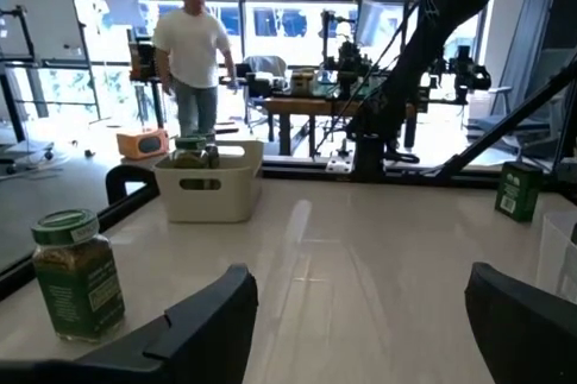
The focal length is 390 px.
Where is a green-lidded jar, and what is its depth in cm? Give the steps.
Position in the image: (74, 260)
Endpoints: (61, 212), (93, 340)
Size in pixels = sqrt((93 - 61)**2 + (340 - 212)**2) = 132 px
Real size ~ 11.4 cm
Distance = focal length * real size / size in pixels = 390 * 11.4 / 132 = 33.7 cm
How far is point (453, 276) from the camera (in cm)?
47.3
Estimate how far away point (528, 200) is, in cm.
61.9
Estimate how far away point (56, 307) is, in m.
0.327
